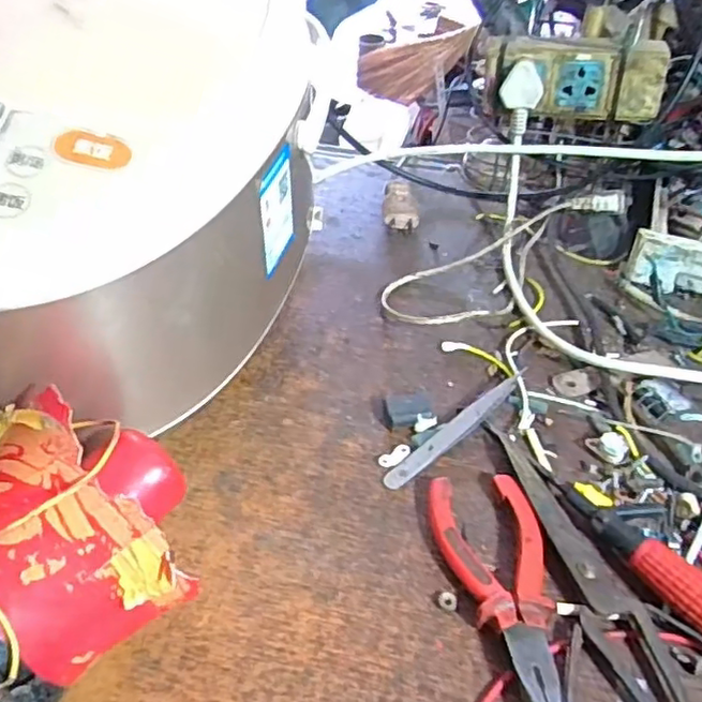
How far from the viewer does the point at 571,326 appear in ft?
1.621

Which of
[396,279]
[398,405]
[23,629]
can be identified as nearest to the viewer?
[23,629]

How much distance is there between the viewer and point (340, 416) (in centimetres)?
42.3

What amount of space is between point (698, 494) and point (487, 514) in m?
0.120

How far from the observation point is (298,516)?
0.369 meters

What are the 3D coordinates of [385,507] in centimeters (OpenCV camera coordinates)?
(1.9, 8.7, 37.5)

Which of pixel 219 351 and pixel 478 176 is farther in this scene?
pixel 478 176

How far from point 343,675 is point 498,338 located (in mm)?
258

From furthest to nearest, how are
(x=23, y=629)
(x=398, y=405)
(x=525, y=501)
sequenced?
(x=398, y=405) > (x=525, y=501) > (x=23, y=629)

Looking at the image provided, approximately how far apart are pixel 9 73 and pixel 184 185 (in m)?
0.094

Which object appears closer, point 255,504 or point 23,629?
point 23,629

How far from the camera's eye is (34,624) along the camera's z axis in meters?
0.248

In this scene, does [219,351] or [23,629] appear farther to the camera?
[219,351]

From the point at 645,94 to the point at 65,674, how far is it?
52.8 centimetres

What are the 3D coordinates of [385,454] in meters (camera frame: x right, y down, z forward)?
(0.020, 0.061, 0.399)

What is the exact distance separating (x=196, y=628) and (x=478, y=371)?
0.786 ft

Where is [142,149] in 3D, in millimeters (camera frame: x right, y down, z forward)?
(-99, -95, 319)

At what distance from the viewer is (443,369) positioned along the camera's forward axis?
0.456 meters

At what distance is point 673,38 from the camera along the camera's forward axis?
54.9cm

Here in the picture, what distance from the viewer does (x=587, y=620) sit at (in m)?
0.321

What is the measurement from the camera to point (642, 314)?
504 millimetres

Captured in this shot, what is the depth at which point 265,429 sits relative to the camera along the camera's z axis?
0.413 m

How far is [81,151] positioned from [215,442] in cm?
19.1
